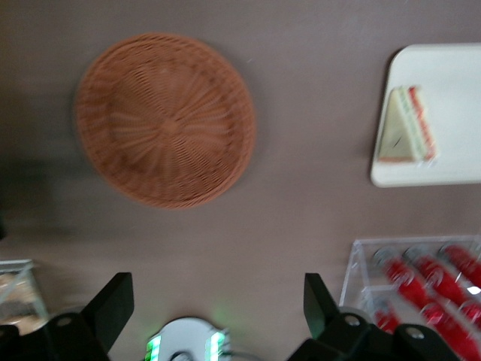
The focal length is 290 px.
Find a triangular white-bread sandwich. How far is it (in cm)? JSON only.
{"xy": [406, 139], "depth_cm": 52.2}
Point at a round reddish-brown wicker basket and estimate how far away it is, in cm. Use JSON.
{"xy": [166, 122], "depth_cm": 52.0}
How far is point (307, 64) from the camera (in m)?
0.505
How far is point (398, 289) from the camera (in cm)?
61.4
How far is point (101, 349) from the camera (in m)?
0.082
